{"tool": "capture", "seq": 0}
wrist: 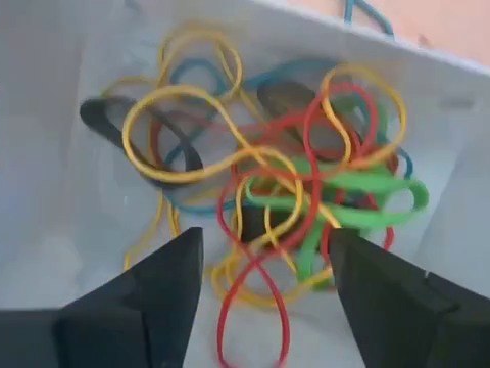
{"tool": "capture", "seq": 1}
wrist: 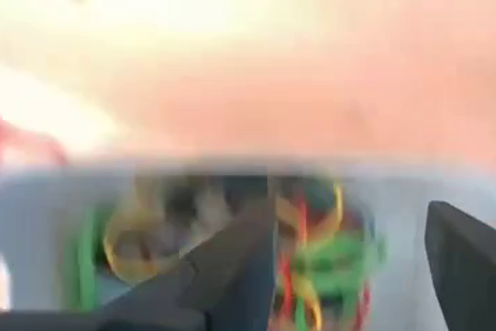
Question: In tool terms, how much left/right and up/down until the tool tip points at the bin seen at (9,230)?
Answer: The planar move that aligns the end effector with the bin seen at (9,230) is 122 millimetres to the left and 32 millimetres down.

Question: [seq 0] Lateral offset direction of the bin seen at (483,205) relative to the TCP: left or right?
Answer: The lateral correction needed for the bin seen at (483,205) is to the right.

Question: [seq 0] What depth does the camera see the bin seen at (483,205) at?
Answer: Measured from the camera, the bin seen at (483,205) is 138 millimetres away.

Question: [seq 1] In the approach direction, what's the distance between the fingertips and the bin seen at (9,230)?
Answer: Ignoring sideways offset, the bin seen at (9,230) is ahead of the fingertips along the gripper's pointing direction by 46 millimetres.

